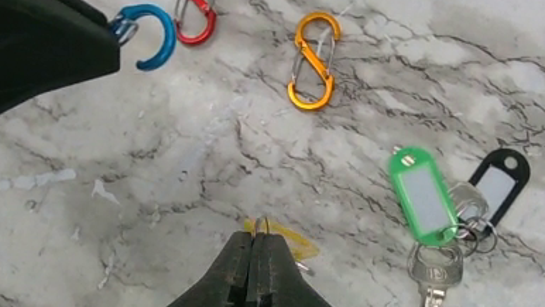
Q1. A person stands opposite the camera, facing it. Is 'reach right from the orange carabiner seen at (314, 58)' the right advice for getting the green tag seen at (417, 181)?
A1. no

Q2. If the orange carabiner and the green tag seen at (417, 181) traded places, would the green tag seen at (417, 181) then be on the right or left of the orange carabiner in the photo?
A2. left

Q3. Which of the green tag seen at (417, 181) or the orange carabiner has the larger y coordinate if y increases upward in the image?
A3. the orange carabiner

